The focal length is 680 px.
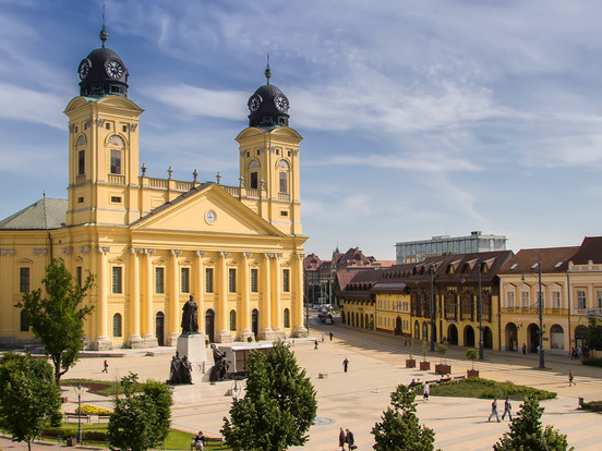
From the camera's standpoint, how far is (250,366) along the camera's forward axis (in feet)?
77.6

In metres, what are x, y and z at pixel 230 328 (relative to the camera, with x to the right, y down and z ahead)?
(-7.22, 10.57, 69.68)

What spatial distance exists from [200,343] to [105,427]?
10201mm

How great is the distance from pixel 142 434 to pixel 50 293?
2064 centimetres

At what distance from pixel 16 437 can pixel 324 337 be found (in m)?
54.1

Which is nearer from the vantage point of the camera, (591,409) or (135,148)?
(591,409)

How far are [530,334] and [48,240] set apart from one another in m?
46.2

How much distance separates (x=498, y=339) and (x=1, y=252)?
48.1 metres

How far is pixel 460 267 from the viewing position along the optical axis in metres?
70.7

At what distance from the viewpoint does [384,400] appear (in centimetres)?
3830

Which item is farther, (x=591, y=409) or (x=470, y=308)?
(x=470, y=308)

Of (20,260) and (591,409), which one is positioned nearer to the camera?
(591,409)

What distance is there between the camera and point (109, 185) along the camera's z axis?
205 feet

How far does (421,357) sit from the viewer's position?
58.5 meters

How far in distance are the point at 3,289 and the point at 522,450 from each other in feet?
188

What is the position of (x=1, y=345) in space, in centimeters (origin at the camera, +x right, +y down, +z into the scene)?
(-2799, 1127, 6329)

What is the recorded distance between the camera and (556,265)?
61257mm

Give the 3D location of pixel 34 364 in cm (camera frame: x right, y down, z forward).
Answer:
(-1213, 632, 3081)

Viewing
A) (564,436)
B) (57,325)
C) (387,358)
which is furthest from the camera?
(387,358)

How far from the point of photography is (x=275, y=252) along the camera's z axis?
73.2 metres

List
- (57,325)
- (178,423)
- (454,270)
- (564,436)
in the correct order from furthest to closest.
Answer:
(454,270) > (57,325) > (178,423) > (564,436)

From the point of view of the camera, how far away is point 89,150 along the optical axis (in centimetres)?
6219

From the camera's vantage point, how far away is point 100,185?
61763mm
